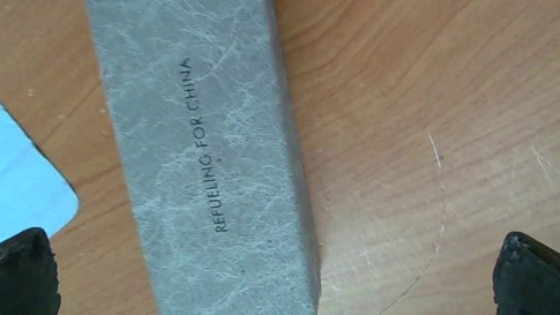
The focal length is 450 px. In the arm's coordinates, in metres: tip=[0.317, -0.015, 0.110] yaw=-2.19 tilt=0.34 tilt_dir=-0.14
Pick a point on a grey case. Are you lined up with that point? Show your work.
Grey case: pixel (201, 130)
Where the gripper would land: (313, 126)
Gap right in the image ≈ -0.038 m
Gap up in the image ≈ 0.006 m
Image right, in the arm's axes = (cos(yaw), sin(yaw)) = (cos(-2.19), sin(-2.19)) = (-0.580, -0.814)
Image up, in the arm's axes = (-sin(yaw), cos(yaw)) = (0.814, -0.580)
Move = gap right × image right + gap up × image up = -0.038 × (-0.580, -0.814) + 0.006 × (0.814, -0.580) = (0.027, 0.027) m
Target = tip + move = (0.317, -0.015) + (0.027, 0.027) = (0.344, 0.012) m
Length of the move = √(0.027² + 0.027²) = 0.038 m
Lined up (within 0.02 m)? 0.038 ≥ 0.02, so no
